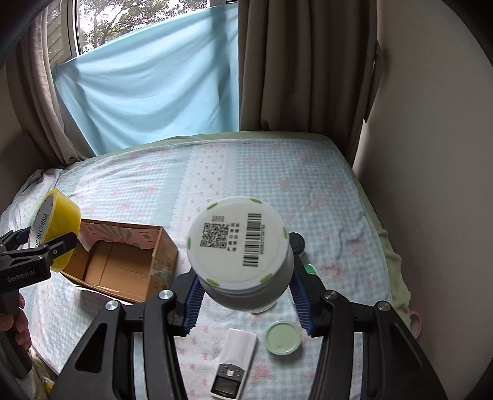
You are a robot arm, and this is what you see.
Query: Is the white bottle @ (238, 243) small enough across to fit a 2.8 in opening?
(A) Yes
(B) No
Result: (A)
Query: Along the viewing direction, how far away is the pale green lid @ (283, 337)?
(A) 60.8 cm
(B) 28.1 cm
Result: (B)
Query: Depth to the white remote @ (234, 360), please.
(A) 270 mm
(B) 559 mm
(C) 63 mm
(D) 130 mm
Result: (A)
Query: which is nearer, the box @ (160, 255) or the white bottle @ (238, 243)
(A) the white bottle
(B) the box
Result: (A)
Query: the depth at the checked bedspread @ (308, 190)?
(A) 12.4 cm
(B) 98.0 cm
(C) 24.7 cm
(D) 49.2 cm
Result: (D)
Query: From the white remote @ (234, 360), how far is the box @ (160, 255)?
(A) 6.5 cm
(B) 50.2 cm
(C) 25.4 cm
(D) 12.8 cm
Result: (C)
